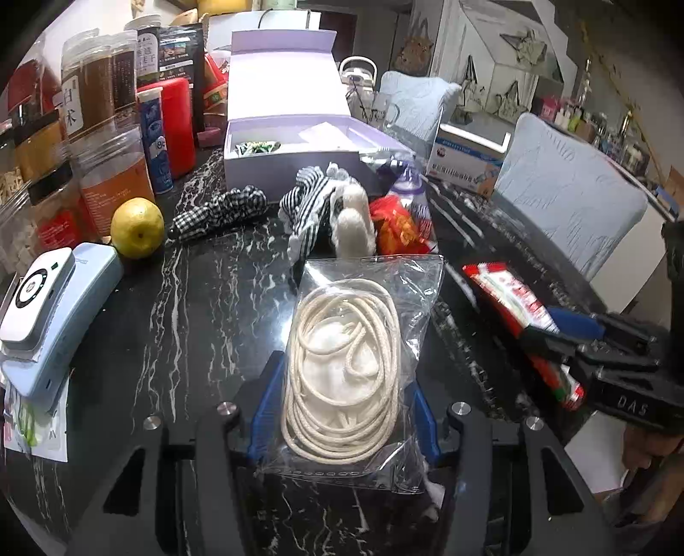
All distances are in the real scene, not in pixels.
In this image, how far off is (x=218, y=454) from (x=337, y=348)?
61 mm

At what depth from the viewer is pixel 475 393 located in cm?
14.3

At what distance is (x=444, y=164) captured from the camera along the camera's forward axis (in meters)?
0.363

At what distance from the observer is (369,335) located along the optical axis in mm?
109

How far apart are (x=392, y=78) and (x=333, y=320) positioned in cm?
105.8

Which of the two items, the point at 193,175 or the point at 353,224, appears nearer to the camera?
the point at 353,224

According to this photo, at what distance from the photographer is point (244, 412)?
75 millimetres

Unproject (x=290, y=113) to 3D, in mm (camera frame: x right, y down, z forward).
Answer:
(-87, -303, 375)

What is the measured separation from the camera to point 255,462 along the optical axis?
2.45 inches

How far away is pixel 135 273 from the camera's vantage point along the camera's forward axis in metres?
0.178

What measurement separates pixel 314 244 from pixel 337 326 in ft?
0.258

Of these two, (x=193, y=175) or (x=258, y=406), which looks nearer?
(x=258, y=406)

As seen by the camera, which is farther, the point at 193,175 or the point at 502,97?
the point at 502,97

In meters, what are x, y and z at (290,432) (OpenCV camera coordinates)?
(-0.021, 0.060, 0.096)

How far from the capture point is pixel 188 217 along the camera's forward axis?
0.662 feet

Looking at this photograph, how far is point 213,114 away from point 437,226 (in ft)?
1.445

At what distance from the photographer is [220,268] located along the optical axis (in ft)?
0.637
